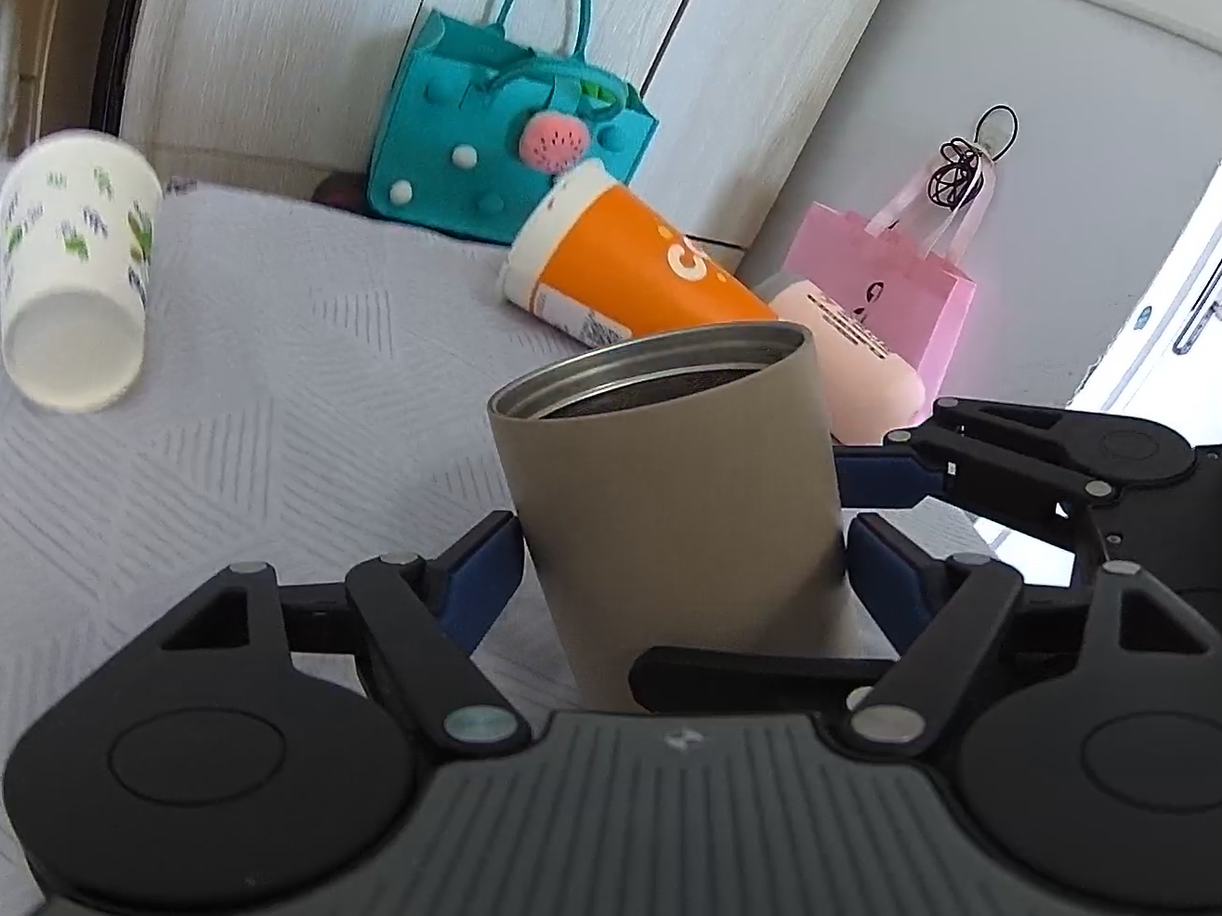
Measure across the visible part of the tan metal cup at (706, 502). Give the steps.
True span ≈ 6.3 cm
Opposite edges: (530, 556), (834, 464)
Span in pixels = √((834 - 530)² + (556 - 464)²) = 318 px
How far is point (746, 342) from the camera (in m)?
0.156
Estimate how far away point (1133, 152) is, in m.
0.685
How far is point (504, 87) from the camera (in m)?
0.650
